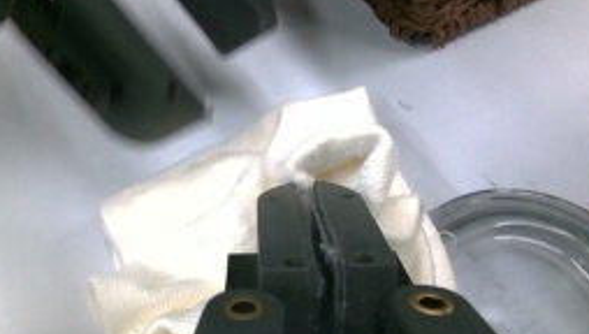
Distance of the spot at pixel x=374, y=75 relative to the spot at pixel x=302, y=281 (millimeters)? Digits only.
108
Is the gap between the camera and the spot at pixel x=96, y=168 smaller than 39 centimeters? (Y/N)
Y.
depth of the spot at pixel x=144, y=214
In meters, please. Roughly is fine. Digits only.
0.11
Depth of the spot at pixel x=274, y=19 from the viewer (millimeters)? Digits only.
144
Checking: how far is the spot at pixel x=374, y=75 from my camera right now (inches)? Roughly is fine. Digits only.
7
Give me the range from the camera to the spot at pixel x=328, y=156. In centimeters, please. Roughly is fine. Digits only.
10
